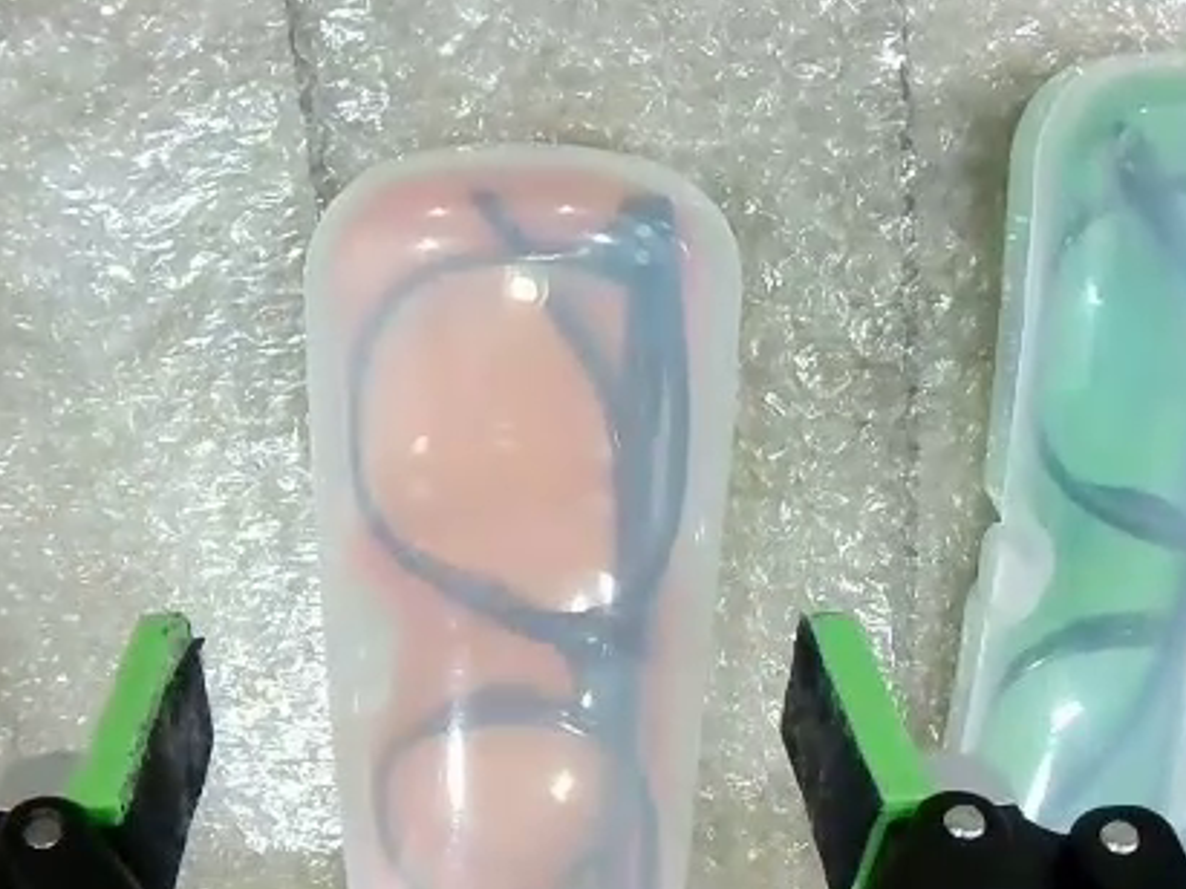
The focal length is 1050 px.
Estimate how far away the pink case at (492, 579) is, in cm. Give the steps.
Real size ≈ 6.8 cm
Edge pixels: (321, 585), (716, 573)
Apparent size = √((716 - 321)² + (585 - 573)²) = 395 px
Distance from the camera = focal length · real size / apparent size = 1050 · 6.8 / 395 = 18.1 cm
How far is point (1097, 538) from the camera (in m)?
0.15
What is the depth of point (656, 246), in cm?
15.5
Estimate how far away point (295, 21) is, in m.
0.15
